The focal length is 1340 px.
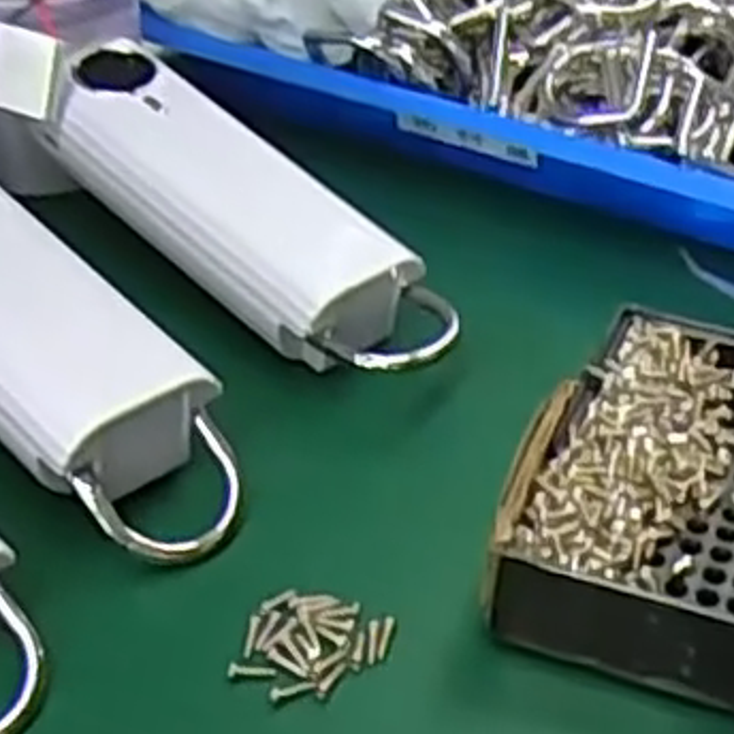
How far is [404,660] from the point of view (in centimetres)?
25.0

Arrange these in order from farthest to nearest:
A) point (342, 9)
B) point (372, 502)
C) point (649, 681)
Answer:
point (342, 9) > point (372, 502) > point (649, 681)

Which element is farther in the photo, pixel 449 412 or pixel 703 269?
pixel 703 269

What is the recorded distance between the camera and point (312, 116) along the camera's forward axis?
16.13 inches

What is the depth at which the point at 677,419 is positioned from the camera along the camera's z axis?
0.280 metres

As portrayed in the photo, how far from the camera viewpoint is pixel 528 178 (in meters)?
0.384

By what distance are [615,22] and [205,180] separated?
0.132 meters

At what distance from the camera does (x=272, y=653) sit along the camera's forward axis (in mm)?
251

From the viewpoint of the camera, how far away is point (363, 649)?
0.822 feet

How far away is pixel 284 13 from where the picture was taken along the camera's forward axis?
400 millimetres

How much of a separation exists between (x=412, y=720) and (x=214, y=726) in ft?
0.118

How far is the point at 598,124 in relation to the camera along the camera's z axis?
0.360 metres

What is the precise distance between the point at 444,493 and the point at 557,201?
0.119 m

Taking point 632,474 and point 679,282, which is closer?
point 632,474

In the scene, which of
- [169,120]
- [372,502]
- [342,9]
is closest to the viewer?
[372,502]

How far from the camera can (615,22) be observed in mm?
383

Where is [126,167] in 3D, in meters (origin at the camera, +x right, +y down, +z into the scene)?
(-0.059, -0.049, 0.338)

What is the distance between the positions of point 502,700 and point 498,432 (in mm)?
84

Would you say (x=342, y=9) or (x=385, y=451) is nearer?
(x=385, y=451)

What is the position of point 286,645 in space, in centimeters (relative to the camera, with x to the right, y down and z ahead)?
(-1.5, 5.3, 25.2)

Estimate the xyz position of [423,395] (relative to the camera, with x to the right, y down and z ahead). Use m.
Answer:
(0.013, 0.007, 0.320)

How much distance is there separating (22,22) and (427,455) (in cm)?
15.0

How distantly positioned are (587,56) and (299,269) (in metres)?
0.122
